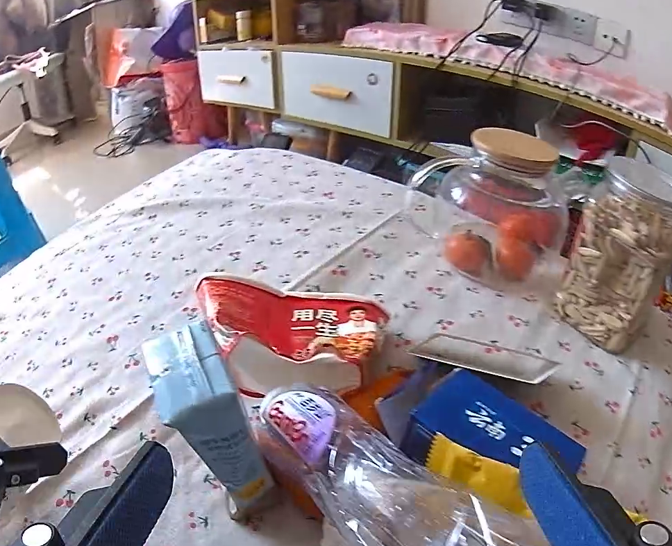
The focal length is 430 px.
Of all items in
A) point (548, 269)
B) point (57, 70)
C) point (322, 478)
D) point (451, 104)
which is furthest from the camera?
point (57, 70)

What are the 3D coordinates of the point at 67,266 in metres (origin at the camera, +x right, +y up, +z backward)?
(-0.315, 0.017, -0.434)

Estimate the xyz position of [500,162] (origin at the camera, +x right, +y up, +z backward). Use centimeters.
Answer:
(14.2, 10.0, -34.8)

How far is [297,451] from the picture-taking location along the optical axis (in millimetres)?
176

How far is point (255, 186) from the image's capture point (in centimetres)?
55.0

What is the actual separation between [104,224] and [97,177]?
117.3 centimetres

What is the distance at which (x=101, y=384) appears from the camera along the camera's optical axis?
30.1 centimetres

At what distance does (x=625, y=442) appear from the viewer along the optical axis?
0.248 m

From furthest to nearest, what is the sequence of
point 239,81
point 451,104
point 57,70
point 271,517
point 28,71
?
point 57,70, point 28,71, point 239,81, point 451,104, point 271,517

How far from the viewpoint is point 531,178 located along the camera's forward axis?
0.345 m

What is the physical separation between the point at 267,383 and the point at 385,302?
0.153m

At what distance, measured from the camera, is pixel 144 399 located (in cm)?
28.8

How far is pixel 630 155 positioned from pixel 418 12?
733 millimetres

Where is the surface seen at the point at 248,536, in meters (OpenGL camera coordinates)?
(-0.053, -0.153, -0.214)

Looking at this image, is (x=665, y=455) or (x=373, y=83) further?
(x=373, y=83)

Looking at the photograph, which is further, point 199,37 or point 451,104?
point 199,37

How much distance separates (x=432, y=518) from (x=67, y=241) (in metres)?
0.548

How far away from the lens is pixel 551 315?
358 millimetres

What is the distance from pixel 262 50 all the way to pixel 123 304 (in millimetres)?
1006

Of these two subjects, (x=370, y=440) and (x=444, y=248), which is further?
(x=444, y=248)

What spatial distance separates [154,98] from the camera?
5.775ft

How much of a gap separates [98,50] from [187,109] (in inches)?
32.02

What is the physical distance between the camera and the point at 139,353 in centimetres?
32.7
